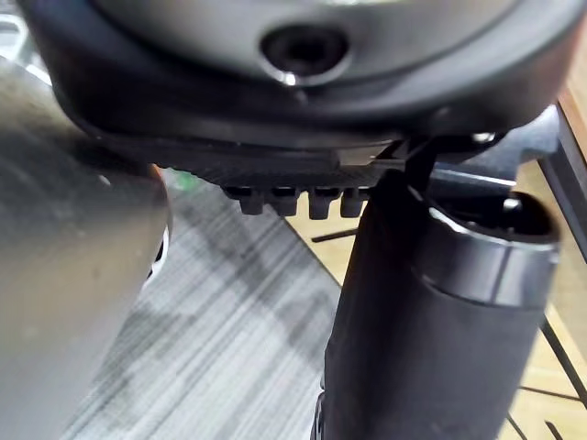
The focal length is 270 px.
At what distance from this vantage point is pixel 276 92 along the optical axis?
43mm

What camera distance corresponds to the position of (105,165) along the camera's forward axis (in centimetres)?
8.2

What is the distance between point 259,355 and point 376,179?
0.724m

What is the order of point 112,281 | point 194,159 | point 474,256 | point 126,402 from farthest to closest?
point 126,402 > point 112,281 > point 194,159 > point 474,256

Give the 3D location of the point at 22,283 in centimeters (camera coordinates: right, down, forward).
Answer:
(-6.4, 1.1, 6.1)

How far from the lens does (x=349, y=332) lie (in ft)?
0.211

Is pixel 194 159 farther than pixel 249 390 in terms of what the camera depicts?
No

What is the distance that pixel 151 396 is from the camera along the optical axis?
0.576 meters

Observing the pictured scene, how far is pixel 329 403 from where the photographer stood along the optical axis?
7.6 centimetres

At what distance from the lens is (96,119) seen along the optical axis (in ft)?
0.165

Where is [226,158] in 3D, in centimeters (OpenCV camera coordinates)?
(-1.8, -1.7, 6.1)

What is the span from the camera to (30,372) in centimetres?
7.0

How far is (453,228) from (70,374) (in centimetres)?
12.0

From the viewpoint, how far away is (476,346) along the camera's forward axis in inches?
1.79

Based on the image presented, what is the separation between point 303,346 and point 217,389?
0.794ft

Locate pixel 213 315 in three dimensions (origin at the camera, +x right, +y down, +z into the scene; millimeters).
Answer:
(-225, 195, 658)

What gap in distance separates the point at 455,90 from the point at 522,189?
1.052ft

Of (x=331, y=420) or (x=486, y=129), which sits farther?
(x=331, y=420)

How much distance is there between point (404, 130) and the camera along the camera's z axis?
48 mm

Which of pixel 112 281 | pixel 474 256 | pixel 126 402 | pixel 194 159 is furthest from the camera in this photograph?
pixel 126 402

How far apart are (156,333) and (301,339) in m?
0.370

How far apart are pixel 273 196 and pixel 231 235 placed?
24.11 inches

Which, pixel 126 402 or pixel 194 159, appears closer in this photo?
pixel 194 159
